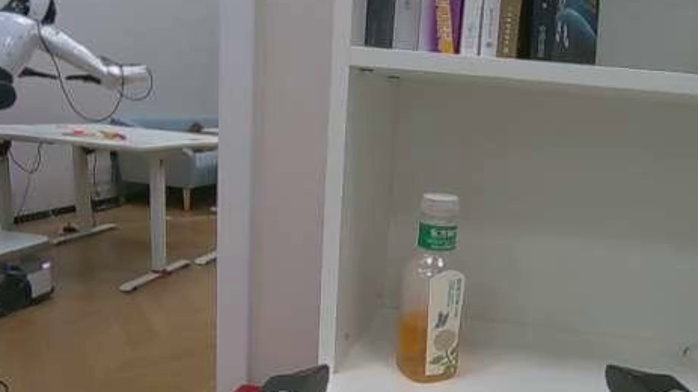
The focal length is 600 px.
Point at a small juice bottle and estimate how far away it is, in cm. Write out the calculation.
Pixel: (433, 285)
Edges: (426, 382), (439, 193)
Size in pixels = sqrt((439 - 426)**2 + (382 - 193)**2) = 189 px
Real size ~ 20.6 cm
Distance = focal length * real size / size in pixels = 600 * 20.6 / 189 = 65.4 cm
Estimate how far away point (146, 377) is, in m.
2.17
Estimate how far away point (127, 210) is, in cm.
491.6
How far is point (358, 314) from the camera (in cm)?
73.1
